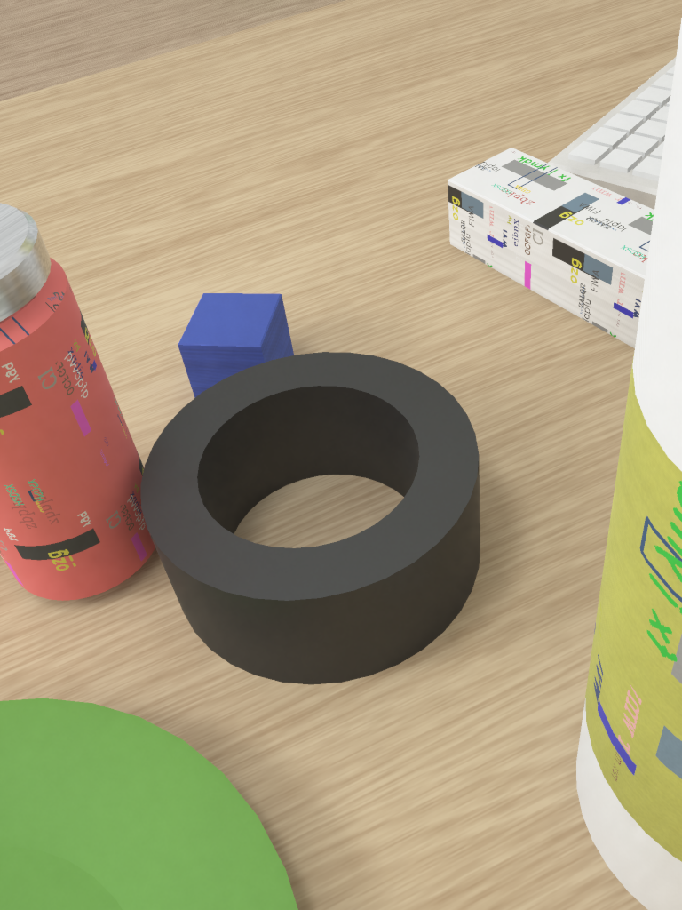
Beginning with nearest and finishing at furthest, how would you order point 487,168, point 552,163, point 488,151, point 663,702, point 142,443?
point 663,702, point 142,443, point 487,168, point 552,163, point 488,151

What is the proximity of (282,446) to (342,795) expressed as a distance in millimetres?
134

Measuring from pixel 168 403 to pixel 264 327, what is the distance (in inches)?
2.49

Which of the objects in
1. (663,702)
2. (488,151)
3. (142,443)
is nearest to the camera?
(663,702)

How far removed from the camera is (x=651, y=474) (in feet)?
0.490

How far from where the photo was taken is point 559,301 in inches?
16.50

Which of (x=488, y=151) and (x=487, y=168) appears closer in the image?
(x=487, y=168)

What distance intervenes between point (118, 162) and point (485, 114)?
0.790 ft

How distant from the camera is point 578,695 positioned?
0.282 m

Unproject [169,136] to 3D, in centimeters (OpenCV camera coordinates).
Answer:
(-11.7, -21.6, 60.4)

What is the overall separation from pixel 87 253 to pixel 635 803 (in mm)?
418

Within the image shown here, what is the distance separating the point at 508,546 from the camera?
1.071 feet

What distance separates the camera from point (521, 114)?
0.563 metres

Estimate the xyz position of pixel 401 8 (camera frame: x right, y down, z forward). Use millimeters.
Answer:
(49, -359, 717)

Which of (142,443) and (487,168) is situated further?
(487,168)

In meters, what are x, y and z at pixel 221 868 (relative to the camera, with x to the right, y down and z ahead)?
(-0.033, 0.114, 0.245)

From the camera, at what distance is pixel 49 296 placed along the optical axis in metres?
0.263

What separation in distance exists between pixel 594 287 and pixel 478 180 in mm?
87

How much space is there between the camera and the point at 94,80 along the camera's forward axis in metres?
0.690

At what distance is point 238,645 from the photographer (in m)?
0.291

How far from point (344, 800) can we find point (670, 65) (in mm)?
494

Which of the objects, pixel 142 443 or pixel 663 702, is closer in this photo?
pixel 663 702

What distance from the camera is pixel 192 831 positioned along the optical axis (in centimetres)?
25.4
